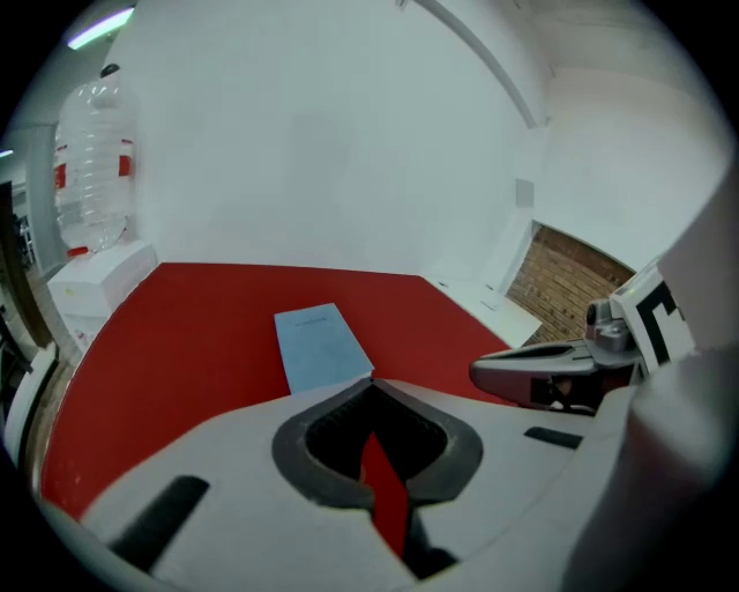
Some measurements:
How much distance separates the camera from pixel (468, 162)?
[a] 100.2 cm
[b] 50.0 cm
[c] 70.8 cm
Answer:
[c]
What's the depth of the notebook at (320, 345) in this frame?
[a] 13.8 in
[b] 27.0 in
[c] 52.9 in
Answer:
[a]
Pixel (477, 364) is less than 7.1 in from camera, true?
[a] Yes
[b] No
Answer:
[a]
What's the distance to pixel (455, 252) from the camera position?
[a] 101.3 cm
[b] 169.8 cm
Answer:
[a]
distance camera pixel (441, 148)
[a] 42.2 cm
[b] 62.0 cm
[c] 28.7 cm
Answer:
[b]
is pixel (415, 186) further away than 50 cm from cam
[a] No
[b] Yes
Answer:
[b]
